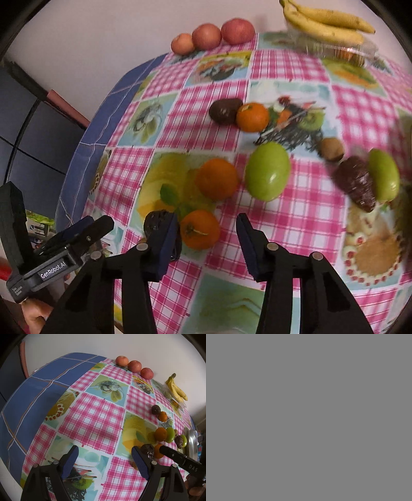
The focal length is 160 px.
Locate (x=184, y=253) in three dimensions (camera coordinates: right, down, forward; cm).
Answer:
(-2.1, 8.0, 14.8)

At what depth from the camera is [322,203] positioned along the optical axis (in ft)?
0.367

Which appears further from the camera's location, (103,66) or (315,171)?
(103,66)

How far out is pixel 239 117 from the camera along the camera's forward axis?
0.504 ft

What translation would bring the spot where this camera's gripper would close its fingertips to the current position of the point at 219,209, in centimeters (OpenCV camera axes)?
(1.3, -0.4, 2.3)

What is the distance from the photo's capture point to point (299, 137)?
0.142 m

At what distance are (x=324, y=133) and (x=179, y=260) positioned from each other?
20.5 cm

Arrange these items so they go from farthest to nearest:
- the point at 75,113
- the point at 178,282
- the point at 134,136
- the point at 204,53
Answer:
the point at 75,113, the point at 204,53, the point at 134,136, the point at 178,282

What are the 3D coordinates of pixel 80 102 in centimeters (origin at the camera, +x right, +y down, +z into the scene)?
(-97.8, -58.2, 84.2)

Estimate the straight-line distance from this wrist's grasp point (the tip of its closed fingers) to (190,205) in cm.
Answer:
4.1

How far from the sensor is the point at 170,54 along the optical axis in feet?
1.262

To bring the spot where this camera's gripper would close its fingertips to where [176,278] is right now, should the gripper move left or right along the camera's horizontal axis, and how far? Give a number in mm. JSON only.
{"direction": "left", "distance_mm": 31}

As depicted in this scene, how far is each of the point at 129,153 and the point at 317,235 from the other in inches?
11.12

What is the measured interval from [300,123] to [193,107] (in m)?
0.153

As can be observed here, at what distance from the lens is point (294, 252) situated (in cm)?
10.8

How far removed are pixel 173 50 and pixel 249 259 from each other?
46.8 centimetres

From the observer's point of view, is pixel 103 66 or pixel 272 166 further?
pixel 103 66

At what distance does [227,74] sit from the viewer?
217mm

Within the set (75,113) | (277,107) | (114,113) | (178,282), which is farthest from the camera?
(75,113)

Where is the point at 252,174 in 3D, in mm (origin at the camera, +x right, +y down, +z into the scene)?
(37, -1, 119)

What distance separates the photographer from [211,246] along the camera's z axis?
0.128 m

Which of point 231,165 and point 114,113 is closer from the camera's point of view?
point 231,165

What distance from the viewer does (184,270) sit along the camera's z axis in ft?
0.458

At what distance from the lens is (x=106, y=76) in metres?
0.552

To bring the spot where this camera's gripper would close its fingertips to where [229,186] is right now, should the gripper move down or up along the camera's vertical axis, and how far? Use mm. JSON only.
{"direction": "up", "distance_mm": 28}

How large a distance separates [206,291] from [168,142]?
191 mm

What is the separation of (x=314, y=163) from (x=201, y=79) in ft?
0.735
